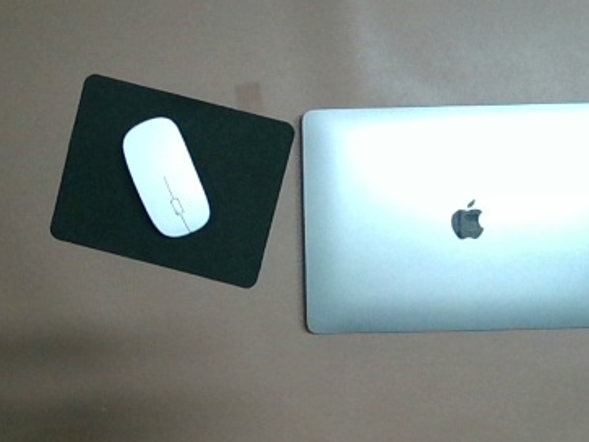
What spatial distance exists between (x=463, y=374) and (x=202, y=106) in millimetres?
360

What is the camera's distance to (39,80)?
601 millimetres

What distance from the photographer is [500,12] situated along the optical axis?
602 millimetres

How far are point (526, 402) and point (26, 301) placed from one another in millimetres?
498

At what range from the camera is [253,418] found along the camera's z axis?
608mm

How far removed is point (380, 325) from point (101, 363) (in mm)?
275

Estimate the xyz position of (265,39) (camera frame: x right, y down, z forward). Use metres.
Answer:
(-0.028, -0.170, 0.602)

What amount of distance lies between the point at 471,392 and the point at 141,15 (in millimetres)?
480

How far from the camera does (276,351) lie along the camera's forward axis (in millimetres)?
607

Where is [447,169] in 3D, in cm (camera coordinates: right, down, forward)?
(14.2, -4.7, 59.7)

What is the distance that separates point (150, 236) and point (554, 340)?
40.3 centimetres

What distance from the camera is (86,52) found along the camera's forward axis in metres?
0.601

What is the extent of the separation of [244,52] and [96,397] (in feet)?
1.194

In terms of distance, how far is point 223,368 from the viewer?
0.607m

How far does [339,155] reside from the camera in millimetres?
596

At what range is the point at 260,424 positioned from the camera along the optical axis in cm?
60.8

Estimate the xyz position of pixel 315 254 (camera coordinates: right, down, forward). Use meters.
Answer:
(0.020, 0.032, 0.599)

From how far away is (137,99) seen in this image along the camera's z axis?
60.1cm
